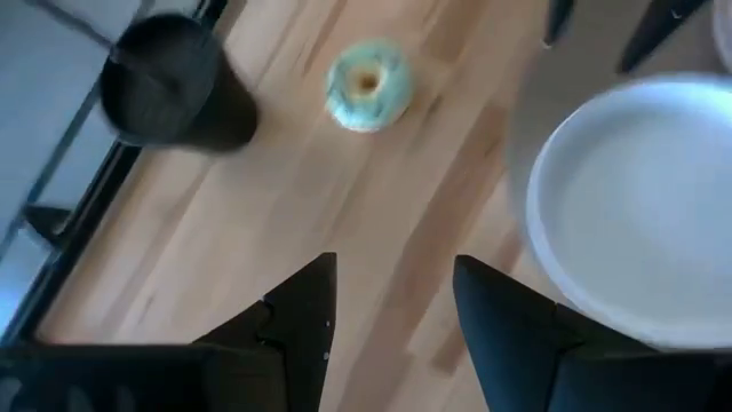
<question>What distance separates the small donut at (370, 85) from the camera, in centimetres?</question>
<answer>Approximately 34.0 centimetres</answer>
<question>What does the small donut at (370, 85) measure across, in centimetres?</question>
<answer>Approximately 7.9 centimetres</answer>
